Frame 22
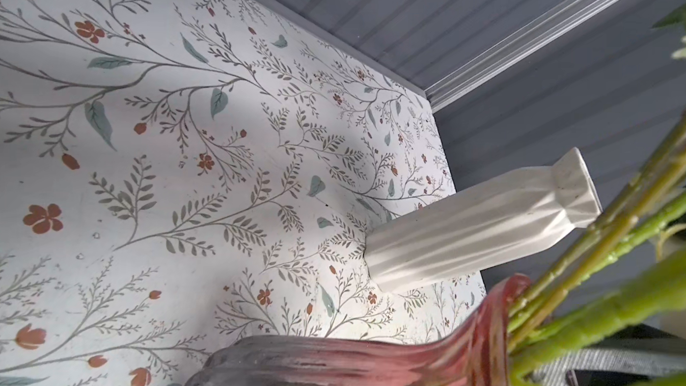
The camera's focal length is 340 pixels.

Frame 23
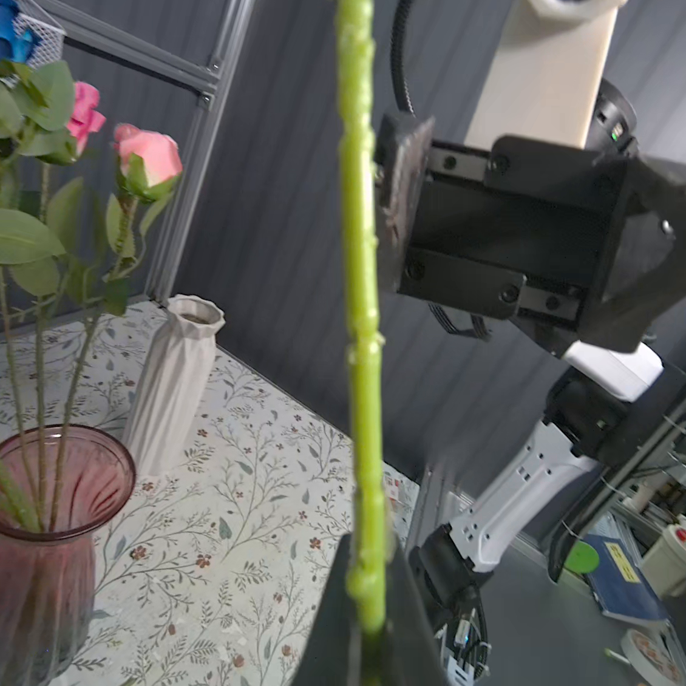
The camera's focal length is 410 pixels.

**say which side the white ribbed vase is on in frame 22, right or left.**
right

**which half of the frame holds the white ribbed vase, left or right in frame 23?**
left

